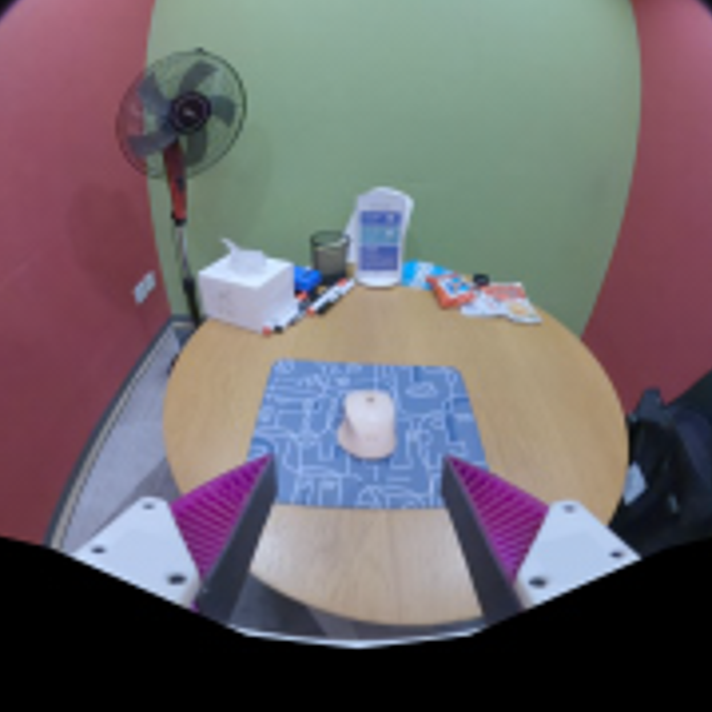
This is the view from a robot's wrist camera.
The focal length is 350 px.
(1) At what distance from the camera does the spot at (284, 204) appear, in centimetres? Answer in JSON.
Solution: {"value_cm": 139.5}
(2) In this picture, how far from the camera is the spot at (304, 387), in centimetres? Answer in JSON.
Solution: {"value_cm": 50.4}
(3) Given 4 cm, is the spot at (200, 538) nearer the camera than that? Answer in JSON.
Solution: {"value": false}
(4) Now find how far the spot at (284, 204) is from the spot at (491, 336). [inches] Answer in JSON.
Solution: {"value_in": 44.6}
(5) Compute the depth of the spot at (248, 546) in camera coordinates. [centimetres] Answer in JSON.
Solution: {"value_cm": 10.5}
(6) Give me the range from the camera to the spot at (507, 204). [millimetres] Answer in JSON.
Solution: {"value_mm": 1349}
